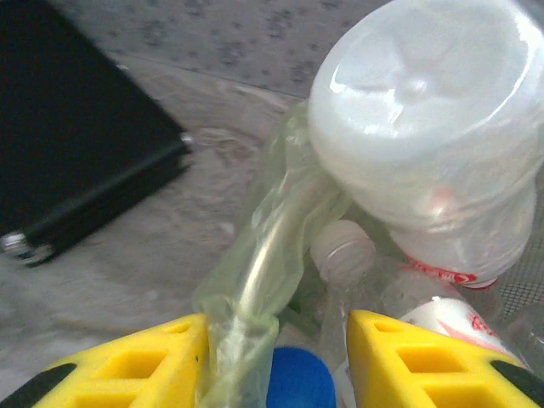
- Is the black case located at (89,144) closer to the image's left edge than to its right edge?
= yes
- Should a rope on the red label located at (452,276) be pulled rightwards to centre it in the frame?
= no
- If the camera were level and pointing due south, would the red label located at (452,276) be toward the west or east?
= west
